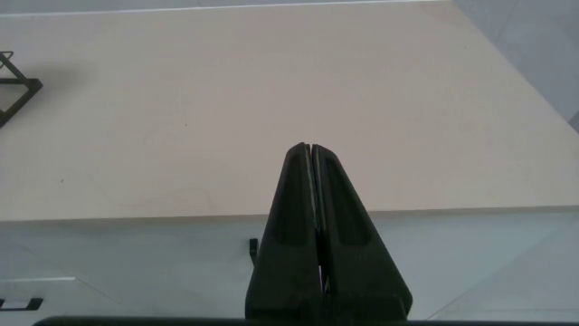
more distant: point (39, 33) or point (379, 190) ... point (39, 33)
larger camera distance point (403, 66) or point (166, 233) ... point (403, 66)
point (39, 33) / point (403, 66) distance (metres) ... 0.794
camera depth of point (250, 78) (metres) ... 0.533
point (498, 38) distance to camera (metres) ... 0.792
